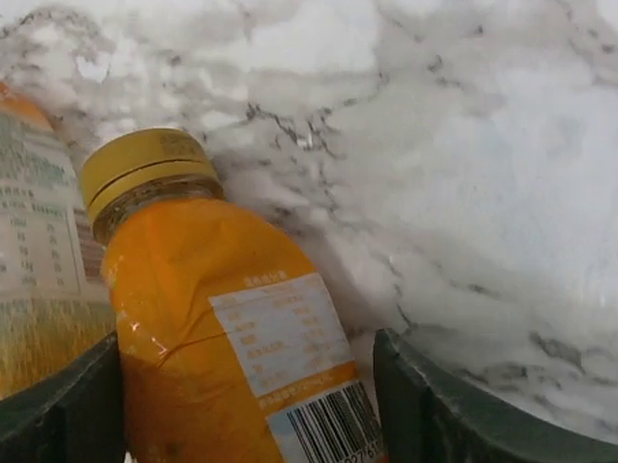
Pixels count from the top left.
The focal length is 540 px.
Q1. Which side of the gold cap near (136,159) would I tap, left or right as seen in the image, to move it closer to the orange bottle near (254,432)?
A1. Left.

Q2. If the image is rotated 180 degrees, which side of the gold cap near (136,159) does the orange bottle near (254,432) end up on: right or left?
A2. Left.

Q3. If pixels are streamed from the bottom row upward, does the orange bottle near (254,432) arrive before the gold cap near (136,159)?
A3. Yes.

